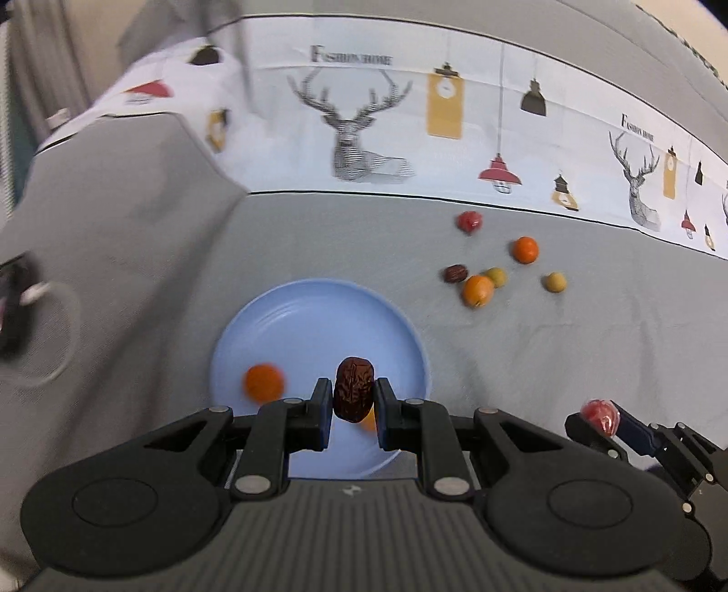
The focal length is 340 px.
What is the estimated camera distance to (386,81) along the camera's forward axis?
0.452m

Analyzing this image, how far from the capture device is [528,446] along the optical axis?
0.254ft

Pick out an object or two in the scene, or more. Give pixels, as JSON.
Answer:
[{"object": "orange", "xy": [370, 420]}]

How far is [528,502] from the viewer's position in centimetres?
5.0

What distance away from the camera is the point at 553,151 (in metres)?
0.495

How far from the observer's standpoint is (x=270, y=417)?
9.1cm

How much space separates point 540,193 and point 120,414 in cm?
64.8

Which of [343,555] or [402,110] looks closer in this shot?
[343,555]

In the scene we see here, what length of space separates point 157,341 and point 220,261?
0.135 metres

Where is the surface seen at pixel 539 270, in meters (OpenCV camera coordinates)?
(0.256, -0.047, 0.421)

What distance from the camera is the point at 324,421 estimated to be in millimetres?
101

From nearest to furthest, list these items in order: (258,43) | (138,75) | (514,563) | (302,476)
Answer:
(514,563) → (302,476) → (138,75) → (258,43)

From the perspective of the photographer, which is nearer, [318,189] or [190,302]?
[190,302]

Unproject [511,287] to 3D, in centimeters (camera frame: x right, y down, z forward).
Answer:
(20.0, -2.2, 40.2)

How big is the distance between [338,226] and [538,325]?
28.3cm

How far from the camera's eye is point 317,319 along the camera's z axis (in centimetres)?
34.5

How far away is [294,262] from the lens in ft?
1.275

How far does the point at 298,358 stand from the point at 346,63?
0.445m
